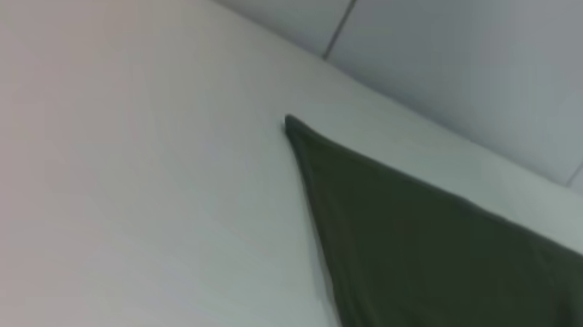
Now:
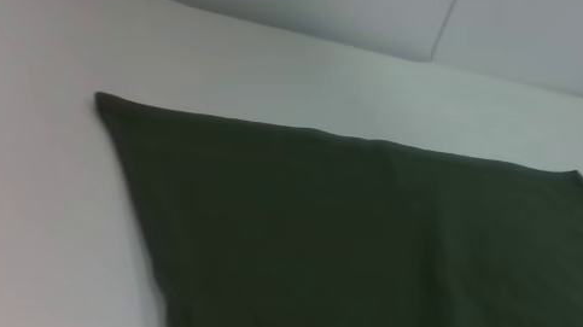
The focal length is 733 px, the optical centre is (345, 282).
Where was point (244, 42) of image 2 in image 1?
[407, 124]
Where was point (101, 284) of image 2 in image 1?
[282, 245]
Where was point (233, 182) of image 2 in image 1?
[394, 214]
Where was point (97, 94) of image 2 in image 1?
[286, 116]
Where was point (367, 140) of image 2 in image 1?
[511, 223]
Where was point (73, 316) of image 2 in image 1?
[257, 259]
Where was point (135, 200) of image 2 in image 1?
[312, 199]
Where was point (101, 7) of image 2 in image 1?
[294, 67]
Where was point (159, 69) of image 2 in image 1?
[337, 120]
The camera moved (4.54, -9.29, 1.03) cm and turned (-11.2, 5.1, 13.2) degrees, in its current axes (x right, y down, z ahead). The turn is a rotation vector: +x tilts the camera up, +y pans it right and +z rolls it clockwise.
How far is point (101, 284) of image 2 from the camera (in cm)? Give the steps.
Match in image 1: (282, 245)
Lens distortion: small
Without the rotation = (282, 245) rotated by (11.2, -5.1, -13.2) degrees = (189, 122)
Parallax in y = 122 - 284 = -162 px
Pixels from centre = 122 - 282 = -160 px
Depth = (focal length * move down - pixels from centre * move ahead) / parallax = (733 * (-9.29) - (-160) * 1.03) / (-162) = (-6809.57 - (-164.8)) / (-162) = -6644.77 / (-162) = 41.0 cm
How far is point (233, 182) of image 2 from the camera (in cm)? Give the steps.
Match in image 1: (394, 214)
Lens distortion: small
Without the rotation = (394, 214) rotated by (11.2, -5.1, -13.2) degrees = (295, 64)
Parallax in y = 64 - 182 = -118 px
Pixels from centre = 64 - 282 = -218 px
Depth = (focal length * move down - pixels from centre * move ahead) / parallax = (733 * (-9.29) - (-218) * 1.03) / (-118) = (-6809.57 - (-224.54)) / (-118) = -6585.03 / (-118) = 55.8 cm
